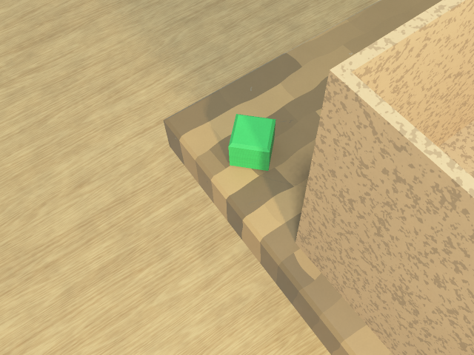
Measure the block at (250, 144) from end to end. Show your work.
True size ≈ 2.6 cm
Edge pixels: (247, 167), (255, 116)
Size in the image = √((255 - 247)² + (167 - 116)²) = 52 px
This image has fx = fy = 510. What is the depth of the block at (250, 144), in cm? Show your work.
Depth = focal length × true size / size in the image = 510 × 2.6 / 52 = 25.5 cm
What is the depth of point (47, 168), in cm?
128.8
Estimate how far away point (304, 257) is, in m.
0.24
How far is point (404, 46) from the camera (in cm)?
14.9
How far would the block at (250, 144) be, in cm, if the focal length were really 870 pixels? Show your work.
Depth = focal length × true size / size in the image = 870 × 2.6 / 52 = 43.5 cm
